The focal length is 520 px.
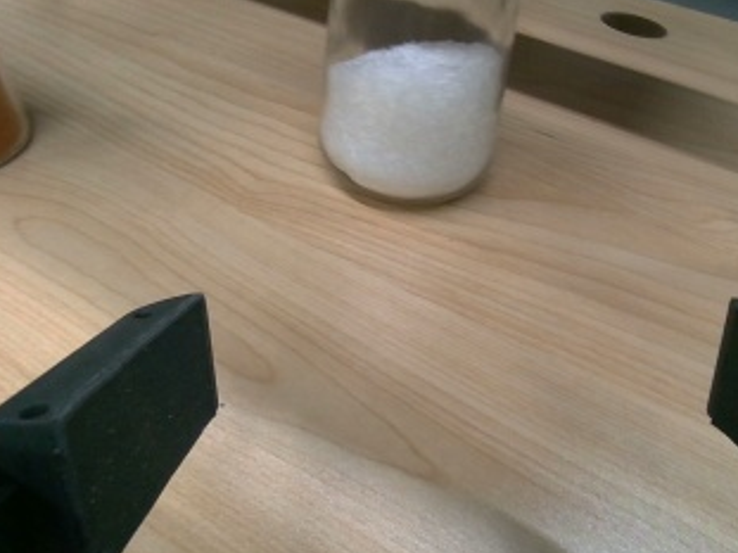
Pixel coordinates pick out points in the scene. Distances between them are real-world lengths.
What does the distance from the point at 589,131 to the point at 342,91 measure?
0.386 ft

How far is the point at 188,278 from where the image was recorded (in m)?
0.137

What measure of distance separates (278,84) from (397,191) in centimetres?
9.2

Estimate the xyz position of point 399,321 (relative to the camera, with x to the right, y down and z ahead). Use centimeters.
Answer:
(0.8, 1.2, 13.2)

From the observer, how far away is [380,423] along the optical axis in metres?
0.112

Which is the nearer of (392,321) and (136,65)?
(392,321)

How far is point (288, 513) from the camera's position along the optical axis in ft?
0.322

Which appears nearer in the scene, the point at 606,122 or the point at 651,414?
the point at 651,414

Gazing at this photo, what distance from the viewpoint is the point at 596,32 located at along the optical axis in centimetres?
29.4

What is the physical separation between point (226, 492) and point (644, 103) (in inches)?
9.40

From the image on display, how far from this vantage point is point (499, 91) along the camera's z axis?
5.88 inches

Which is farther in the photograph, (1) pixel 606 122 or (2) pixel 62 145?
(1) pixel 606 122

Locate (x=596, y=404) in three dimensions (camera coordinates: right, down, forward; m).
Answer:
(0.054, 0.030, 0.118)

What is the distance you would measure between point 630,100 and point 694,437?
0.176 meters

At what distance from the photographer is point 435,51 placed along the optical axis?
0.132m

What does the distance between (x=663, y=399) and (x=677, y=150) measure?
0.431 ft

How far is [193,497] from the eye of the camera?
0.099m

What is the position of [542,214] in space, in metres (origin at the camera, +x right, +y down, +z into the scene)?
(0.058, -0.020, 0.167)

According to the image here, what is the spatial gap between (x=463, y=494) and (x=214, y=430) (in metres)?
0.052

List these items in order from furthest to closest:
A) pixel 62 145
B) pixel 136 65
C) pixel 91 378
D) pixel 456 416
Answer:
pixel 136 65
pixel 62 145
pixel 456 416
pixel 91 378

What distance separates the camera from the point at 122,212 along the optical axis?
15.3cm

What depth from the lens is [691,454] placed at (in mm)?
110

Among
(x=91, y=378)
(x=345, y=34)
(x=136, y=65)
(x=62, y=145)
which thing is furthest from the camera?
(x=136, y=65)
